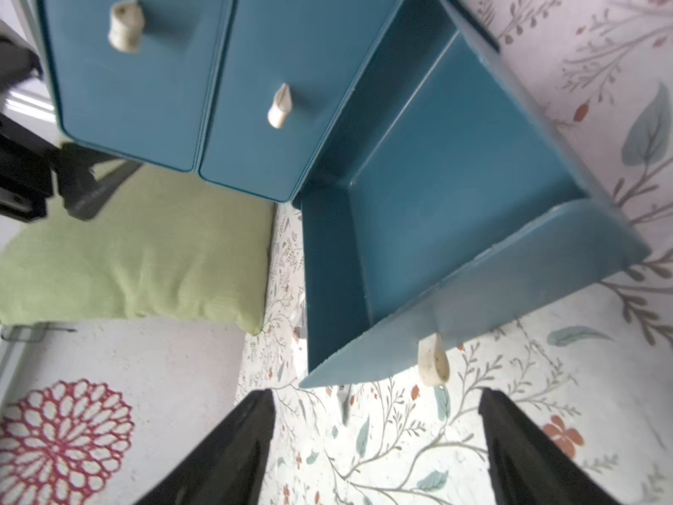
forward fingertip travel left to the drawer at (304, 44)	0.13 meters.
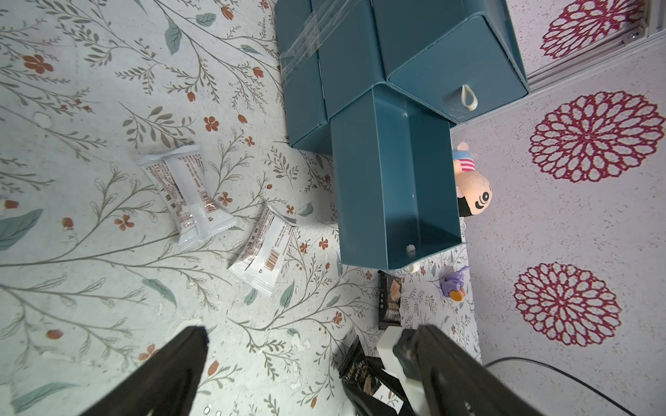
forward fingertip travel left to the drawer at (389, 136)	0.27 meters.
